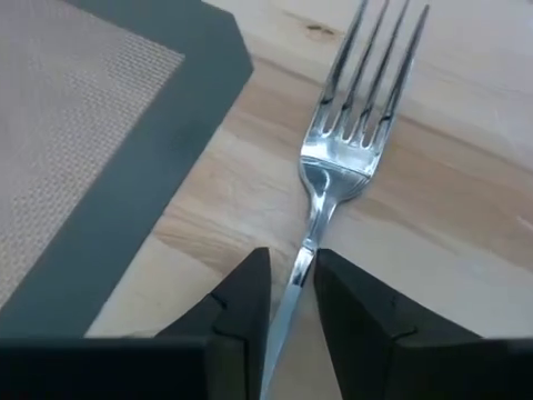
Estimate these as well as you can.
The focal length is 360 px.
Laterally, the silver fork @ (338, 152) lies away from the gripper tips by 1 centimeter right.
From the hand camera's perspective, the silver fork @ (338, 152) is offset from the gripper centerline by 3 centimeters up.
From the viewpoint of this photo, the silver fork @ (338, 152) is 10 centimeters away.
